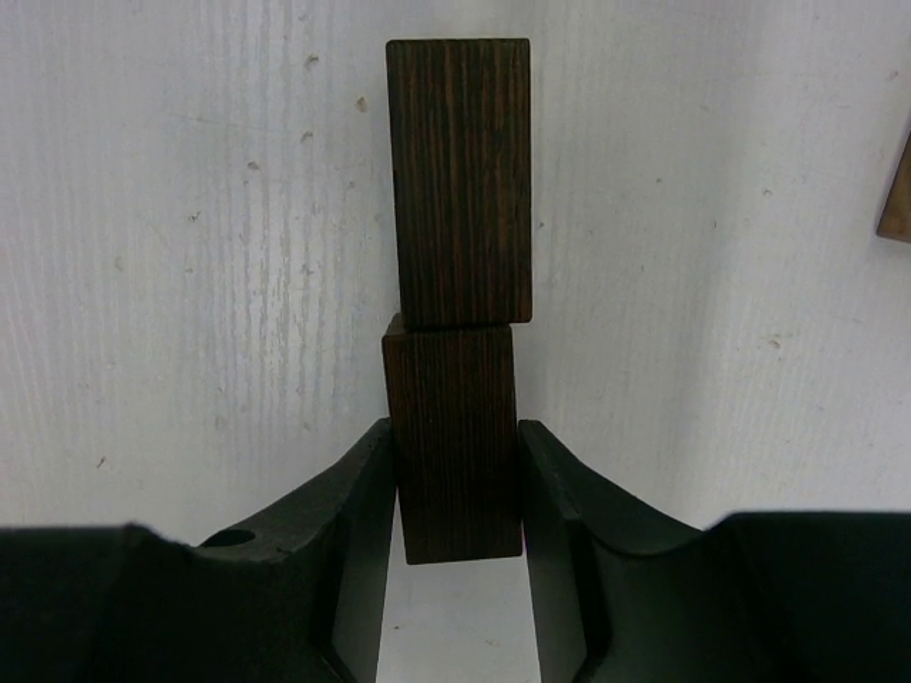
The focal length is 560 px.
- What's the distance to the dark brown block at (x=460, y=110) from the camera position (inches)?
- 4.7 in.
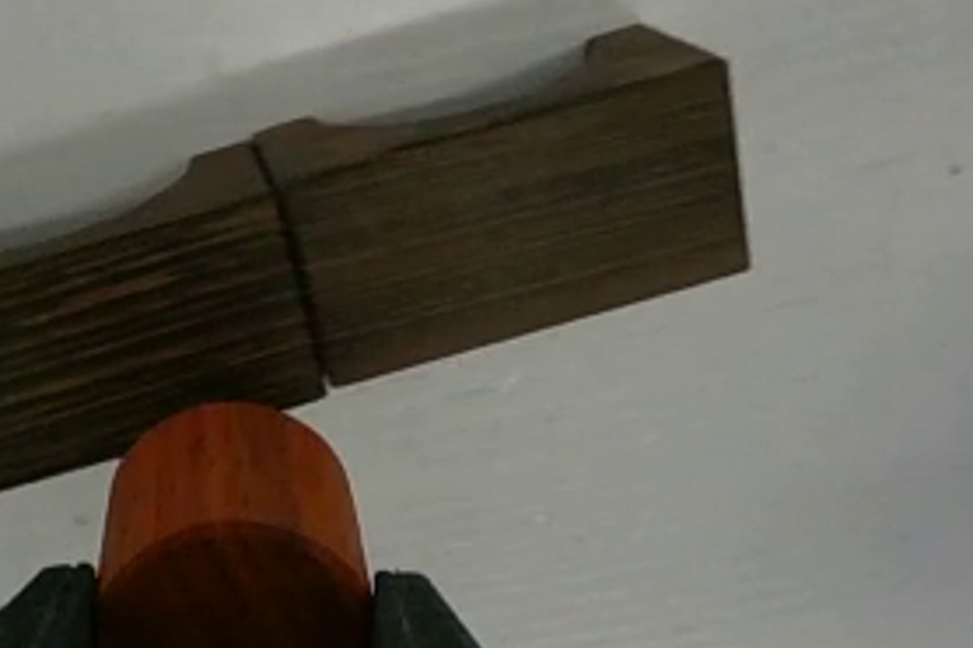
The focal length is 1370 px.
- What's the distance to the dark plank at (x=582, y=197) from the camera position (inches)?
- 7.1 in.
